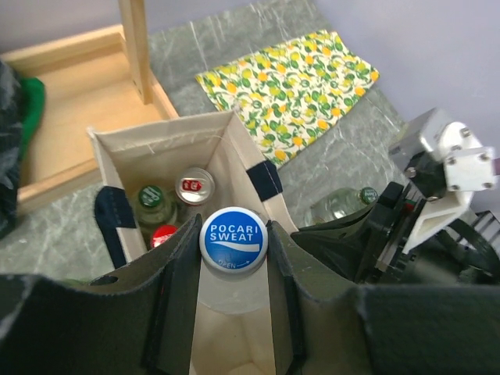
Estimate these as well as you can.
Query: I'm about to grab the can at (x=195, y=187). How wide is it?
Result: 4.7 centimetres
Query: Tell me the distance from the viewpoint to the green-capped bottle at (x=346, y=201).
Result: 45.3 centimetres
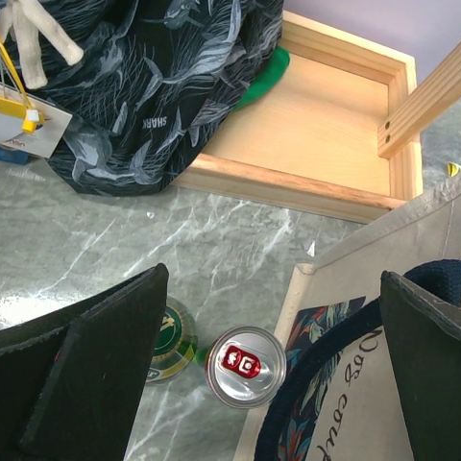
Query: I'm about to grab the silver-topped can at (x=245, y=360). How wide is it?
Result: 5.2 centimetres
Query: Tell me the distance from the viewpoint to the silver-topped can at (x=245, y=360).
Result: 24.0 centimetres
